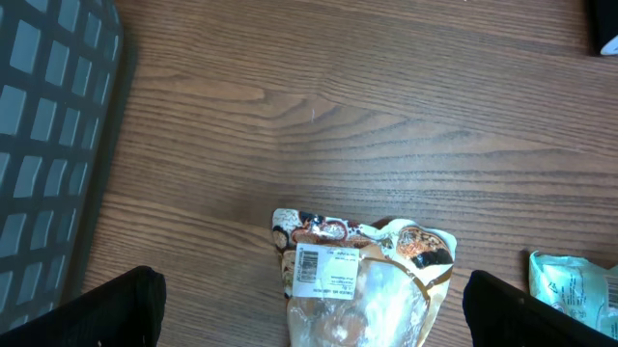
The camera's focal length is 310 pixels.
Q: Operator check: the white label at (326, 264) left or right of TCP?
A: right
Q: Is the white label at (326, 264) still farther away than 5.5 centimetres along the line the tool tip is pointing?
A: yes
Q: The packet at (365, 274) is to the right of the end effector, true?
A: yes
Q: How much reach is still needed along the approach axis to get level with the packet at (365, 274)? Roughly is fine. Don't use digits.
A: eleven centimetres
